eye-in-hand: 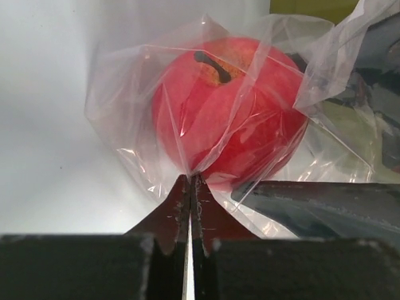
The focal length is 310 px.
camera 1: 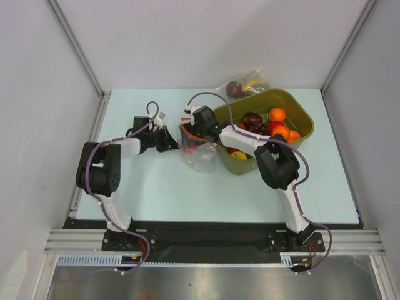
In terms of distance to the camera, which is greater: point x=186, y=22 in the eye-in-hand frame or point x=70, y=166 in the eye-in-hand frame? point x=186, y=22 in the eye-in-hand frame
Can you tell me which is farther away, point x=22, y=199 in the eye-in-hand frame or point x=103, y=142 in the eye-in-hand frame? point x=103, y=142 in the eye-in-hand frame
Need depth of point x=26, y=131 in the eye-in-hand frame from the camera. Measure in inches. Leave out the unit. 5.0
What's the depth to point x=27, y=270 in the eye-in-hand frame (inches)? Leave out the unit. 1.2
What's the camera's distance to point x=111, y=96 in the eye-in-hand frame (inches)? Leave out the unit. 5.9
